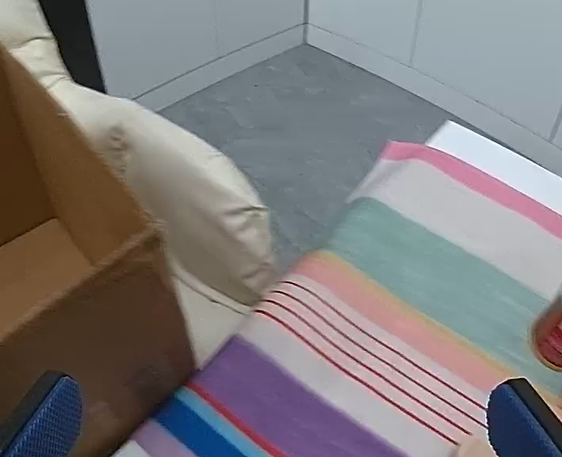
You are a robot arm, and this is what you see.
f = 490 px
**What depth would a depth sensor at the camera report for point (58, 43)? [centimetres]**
101.1 centimeters

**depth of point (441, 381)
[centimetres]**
34.2 centimeters

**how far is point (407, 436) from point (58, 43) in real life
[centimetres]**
109.9 centimeters

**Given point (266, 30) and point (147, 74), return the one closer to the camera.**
point (147, 74)

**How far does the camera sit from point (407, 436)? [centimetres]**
31.4 centimeters

